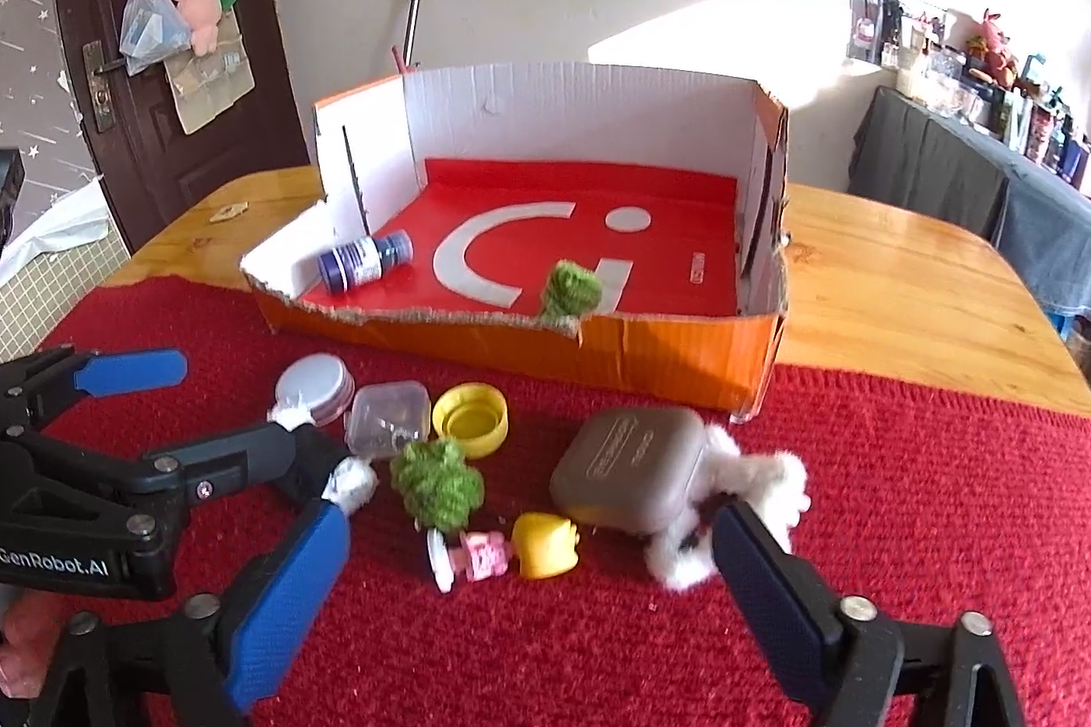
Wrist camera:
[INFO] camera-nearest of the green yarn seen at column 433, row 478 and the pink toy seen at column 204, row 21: the green yarn
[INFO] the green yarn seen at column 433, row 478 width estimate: 2.7 cm
